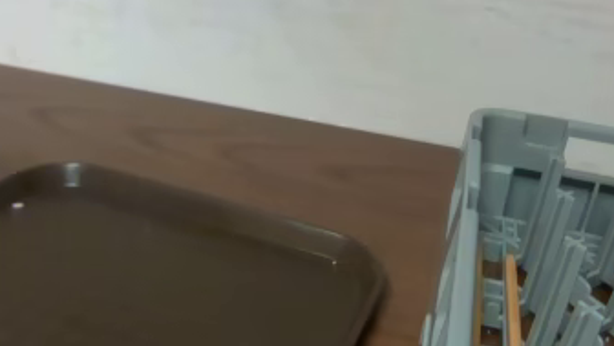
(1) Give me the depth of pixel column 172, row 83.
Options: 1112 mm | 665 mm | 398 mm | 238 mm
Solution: 665 mm
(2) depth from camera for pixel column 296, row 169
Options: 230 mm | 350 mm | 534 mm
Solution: 534 mm
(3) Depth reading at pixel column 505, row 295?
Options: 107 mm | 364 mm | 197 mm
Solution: 364 mm
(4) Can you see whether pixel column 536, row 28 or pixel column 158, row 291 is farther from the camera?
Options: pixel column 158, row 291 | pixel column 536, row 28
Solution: pixel column 536, row 28
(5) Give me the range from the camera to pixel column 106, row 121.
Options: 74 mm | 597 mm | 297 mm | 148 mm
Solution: 597 mm
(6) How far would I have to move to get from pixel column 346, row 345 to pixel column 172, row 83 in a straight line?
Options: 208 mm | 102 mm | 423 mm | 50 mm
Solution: 423 mm
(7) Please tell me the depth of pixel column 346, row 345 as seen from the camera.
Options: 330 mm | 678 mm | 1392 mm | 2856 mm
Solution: 330 mm
